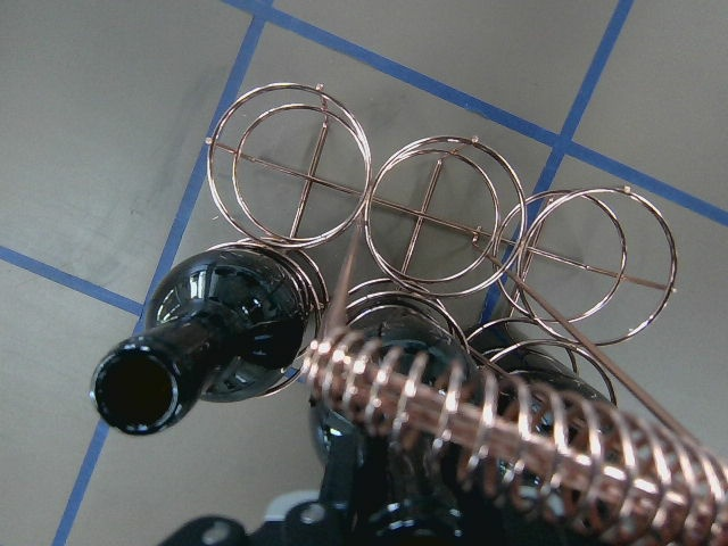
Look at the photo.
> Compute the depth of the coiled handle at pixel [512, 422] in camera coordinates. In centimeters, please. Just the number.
9.9
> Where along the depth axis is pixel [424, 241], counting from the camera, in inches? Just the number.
15.5
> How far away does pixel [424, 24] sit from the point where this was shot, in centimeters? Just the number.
37.5
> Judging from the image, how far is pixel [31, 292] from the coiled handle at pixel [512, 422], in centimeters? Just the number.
41.9
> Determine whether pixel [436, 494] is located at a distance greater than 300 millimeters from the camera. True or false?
false
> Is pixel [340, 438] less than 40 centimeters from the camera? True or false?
true
